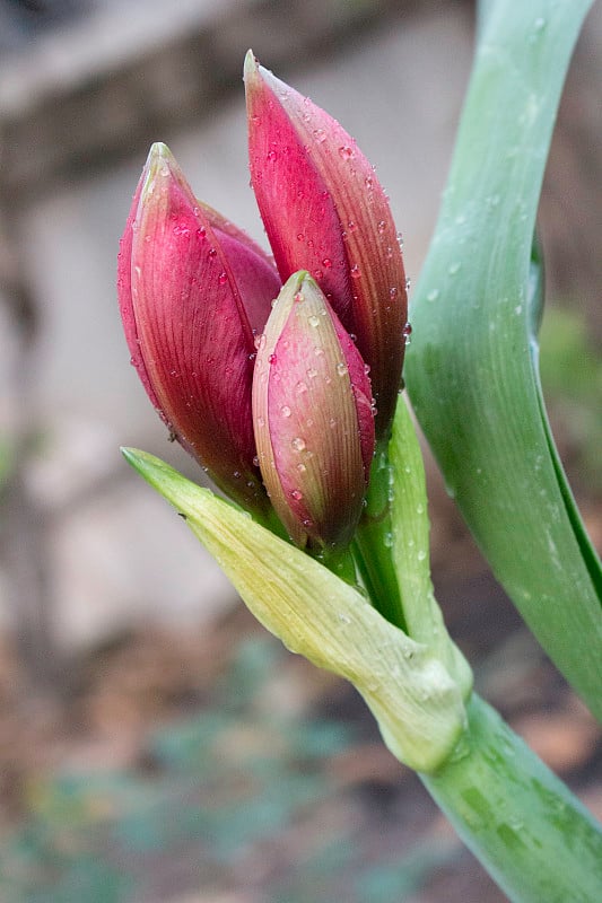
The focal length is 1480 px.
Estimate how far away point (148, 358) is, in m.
0.308
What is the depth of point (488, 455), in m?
0.343
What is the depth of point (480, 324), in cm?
34.9
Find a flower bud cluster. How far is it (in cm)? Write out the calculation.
Position in the image: (267, 333)
Edge pixels: (250, 52), (297, 543)
Size in the image = √((297 - 250)² + (543 - 52)²) = 493 px
Real size ≈ 10.2 cm
Distance = focal length · real size / size in the image = 1480 · 10.2 / 493 = 30.6 cm
